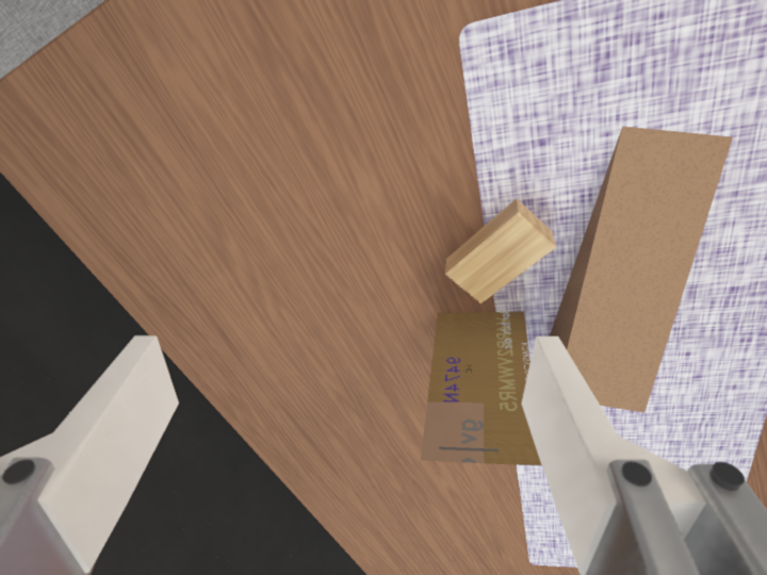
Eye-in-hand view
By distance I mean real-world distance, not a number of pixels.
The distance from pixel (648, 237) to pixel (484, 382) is 13.6 cm.
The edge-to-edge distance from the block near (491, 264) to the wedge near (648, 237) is 2.1 cm.
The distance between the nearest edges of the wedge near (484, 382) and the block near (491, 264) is 2.5 cm.
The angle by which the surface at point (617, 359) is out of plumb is 72°.
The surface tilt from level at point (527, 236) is 0°.
